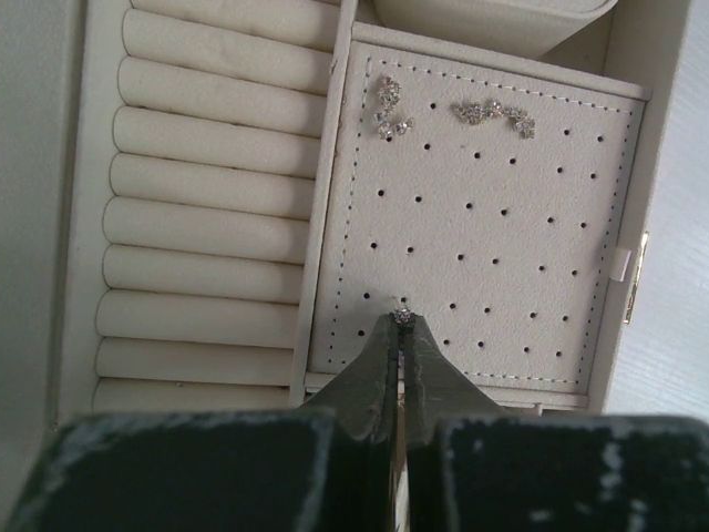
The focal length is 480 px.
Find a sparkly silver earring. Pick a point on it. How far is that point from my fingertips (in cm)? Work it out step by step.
Where the fingertips would meet: pixel (402, 324), depth ≈ 14.9 cm
Sparkly silver earring: pixel (475, 113), depth ≈ 14.5 cm
Ahead = object depth - fingertip depth = 14.5 - 14.9 = -0.4 cm
Right of the fingertips ≈ 2.2 cm
Down from the fingertips ≈ -6.5 cm
Total distance = √(ahead² + right² + down²) = √((-0.4)² + 2.2² + (-6.5)²) = 6.9 cm
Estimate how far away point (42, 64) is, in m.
0.119
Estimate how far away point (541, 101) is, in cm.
15.0
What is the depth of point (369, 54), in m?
0.139
